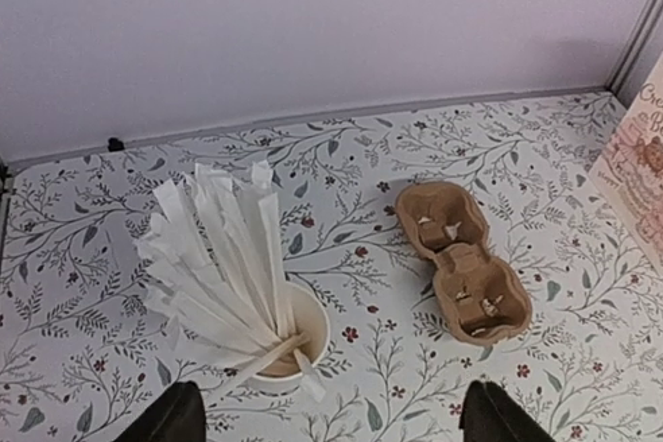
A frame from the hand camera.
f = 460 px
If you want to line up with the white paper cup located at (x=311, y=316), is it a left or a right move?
Left.
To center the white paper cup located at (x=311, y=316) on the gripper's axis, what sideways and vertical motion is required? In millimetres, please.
The gripper should go 19 millimetres left and 177 millimetres down.
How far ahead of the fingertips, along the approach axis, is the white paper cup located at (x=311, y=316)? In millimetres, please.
Around 219 millimetres forward.
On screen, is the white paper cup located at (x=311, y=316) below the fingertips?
No.
